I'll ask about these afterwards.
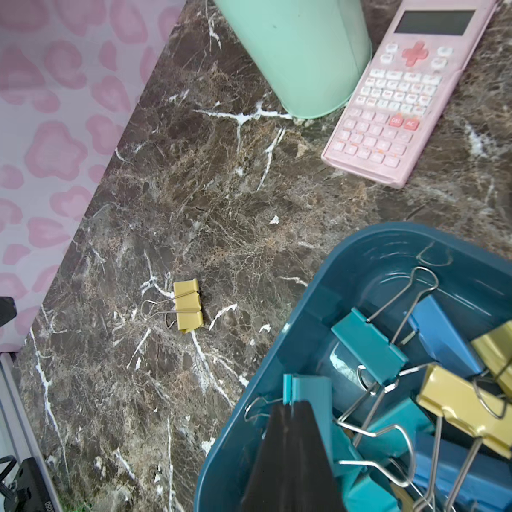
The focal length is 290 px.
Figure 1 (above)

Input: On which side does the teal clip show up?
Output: right
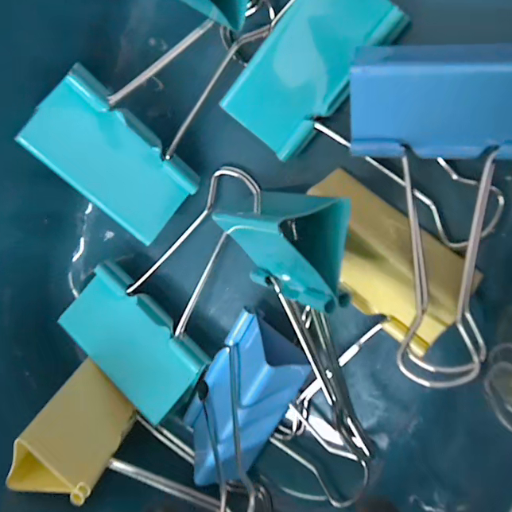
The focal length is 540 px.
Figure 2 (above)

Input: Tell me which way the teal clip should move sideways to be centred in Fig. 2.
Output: right
